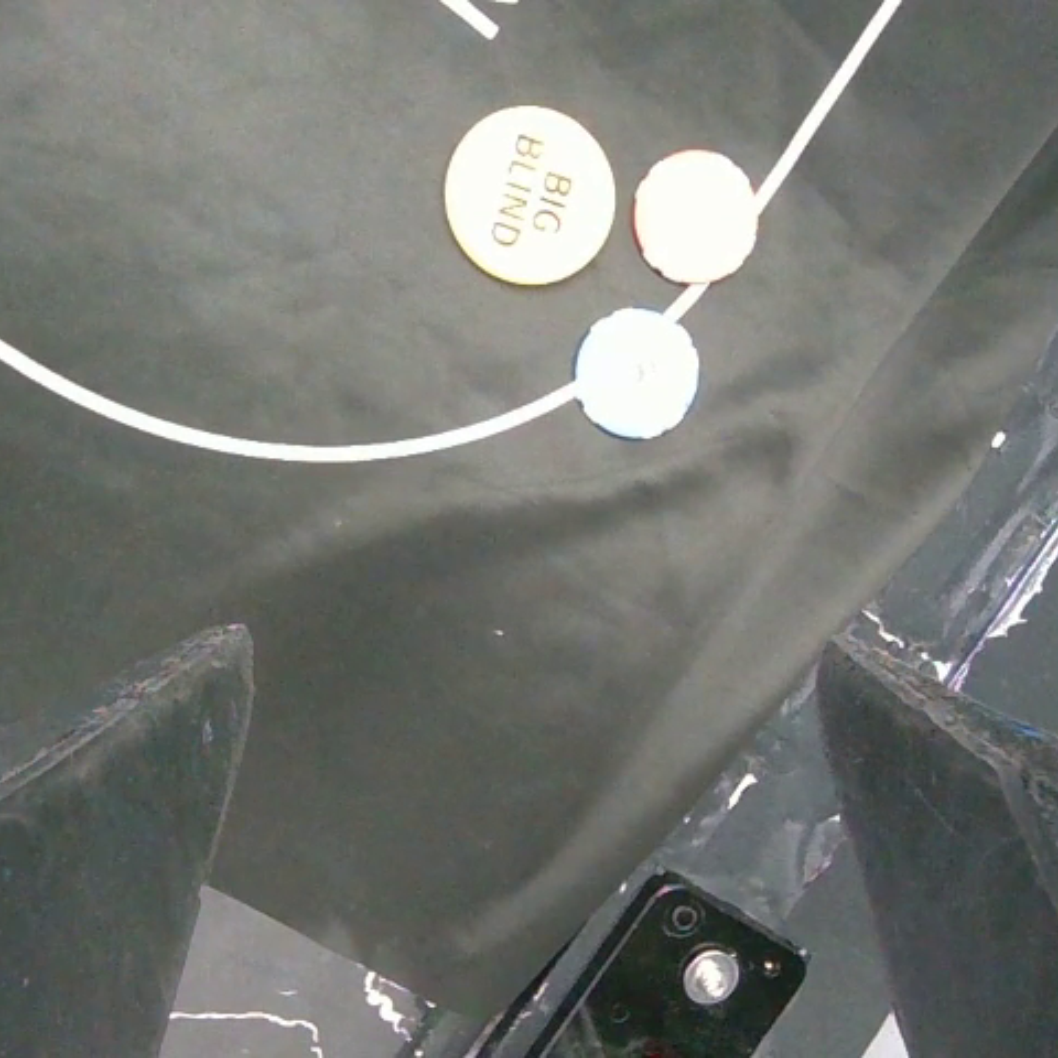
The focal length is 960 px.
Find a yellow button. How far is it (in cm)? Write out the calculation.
Pixel: (532, 175)
Endpoints: (530, 106), (530, 285)
Span in the image = 285 - 106 = 179 px
Real span ~ 5.1 cm
Distance = focal length * real span / span in the image = 960 * 5.1 / 179 = 27.4 cm
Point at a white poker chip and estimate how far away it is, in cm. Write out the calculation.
Pixel: (635, 358)
Endpoints: (637, 309), (637, 439)
Span in the image = 439 - 309 = 130 px
Real span ~ 4.0 cm
Distance = focal length * real span / span in the image = 960 * 4.0 / 130 = 29.5 cm
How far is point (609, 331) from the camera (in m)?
0.29
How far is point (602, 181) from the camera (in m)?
0.28
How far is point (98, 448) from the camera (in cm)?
27.1
